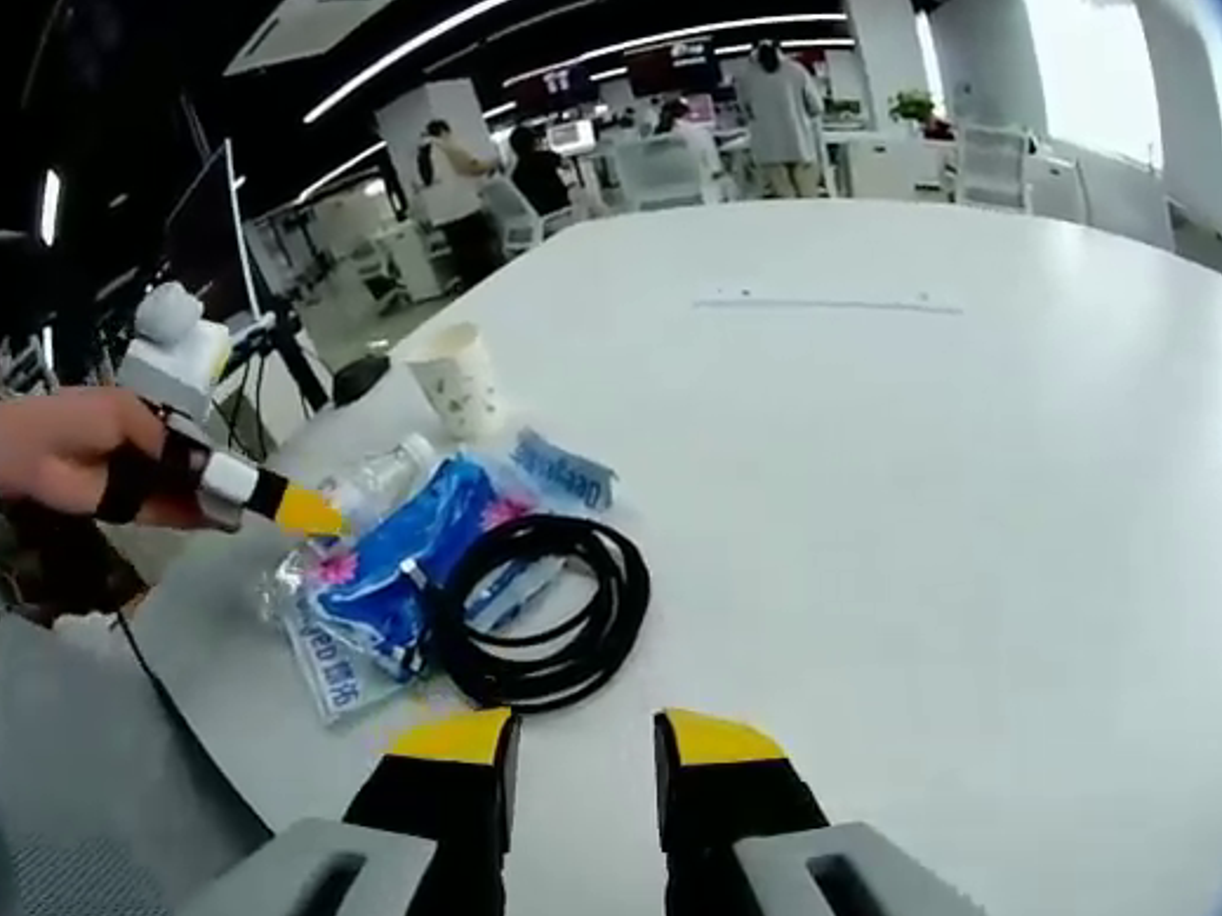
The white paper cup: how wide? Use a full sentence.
The white paper cup has a width of 56 mm.

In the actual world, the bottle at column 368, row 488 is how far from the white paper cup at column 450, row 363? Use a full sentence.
From the bottle at column 368, row 488 to the white paper cup at column 450, row 363 it is 112 mm.

